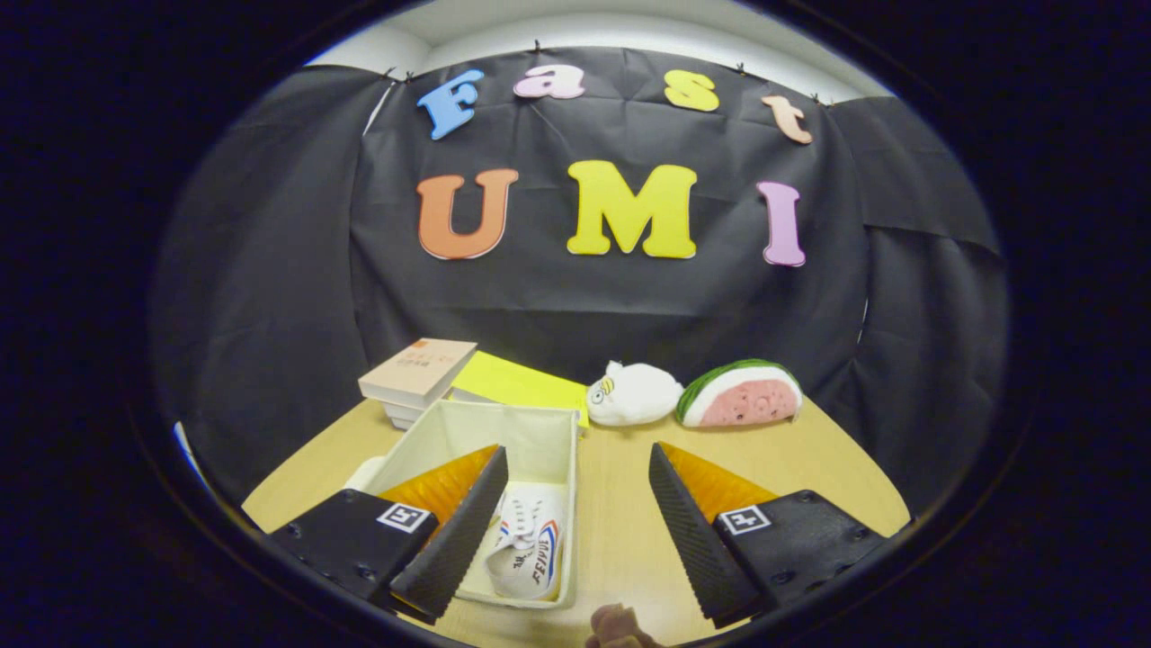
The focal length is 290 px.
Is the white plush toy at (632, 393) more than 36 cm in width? nope
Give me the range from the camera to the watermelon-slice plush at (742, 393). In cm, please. 48.7
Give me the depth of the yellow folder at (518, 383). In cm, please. 53.7
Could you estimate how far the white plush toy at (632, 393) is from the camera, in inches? 20.2
